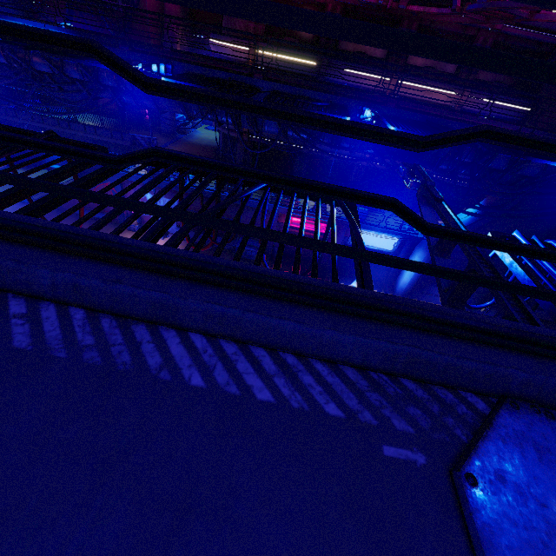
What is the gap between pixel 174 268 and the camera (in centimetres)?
140

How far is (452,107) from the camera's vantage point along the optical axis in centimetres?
2025

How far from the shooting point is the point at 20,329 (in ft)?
4.03

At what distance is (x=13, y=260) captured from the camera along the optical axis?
4.38 ft

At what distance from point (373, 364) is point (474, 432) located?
0.48m

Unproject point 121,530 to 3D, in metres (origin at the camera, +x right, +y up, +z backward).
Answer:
(-0.46, -0.73, -0.81)

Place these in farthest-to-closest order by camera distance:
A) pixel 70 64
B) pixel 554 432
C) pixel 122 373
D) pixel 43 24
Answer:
pixel 43 24
pixel 70 64
pixel 554 432
pixel 122 373

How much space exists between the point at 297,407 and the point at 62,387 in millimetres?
929

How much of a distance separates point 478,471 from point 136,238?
2.51 meters

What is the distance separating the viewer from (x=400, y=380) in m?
1.35

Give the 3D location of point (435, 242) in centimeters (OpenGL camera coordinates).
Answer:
(162, 36, -286)

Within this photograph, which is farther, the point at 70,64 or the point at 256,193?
the point at 256,193

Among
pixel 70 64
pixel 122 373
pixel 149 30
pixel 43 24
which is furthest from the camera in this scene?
pixel 149 30

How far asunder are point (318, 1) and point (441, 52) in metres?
24.7

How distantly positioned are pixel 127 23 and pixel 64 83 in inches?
718

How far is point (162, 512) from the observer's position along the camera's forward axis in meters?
0.85

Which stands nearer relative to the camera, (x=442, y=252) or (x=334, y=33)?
(x=334, y=33)

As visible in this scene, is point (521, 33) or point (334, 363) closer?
point (334, 363)

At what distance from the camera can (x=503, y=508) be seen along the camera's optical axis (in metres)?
0.98

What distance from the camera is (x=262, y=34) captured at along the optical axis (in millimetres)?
19406

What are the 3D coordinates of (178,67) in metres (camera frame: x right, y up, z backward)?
(-3.82, 8.10, -10.69)

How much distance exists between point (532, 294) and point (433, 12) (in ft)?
68.0

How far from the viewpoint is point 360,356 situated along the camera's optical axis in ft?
4.44
